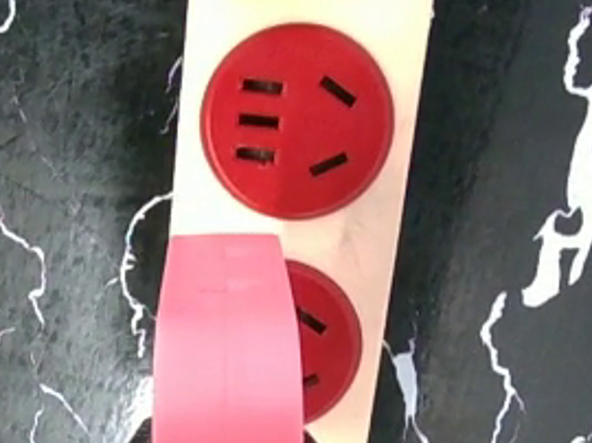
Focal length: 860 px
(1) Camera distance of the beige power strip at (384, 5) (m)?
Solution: 0.157 meters.
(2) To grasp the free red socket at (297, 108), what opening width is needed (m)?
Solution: 0.036 meters.
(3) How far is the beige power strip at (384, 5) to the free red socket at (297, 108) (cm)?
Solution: 2.4 centimeters.
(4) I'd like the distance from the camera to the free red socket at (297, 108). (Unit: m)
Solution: 0.162 meters.
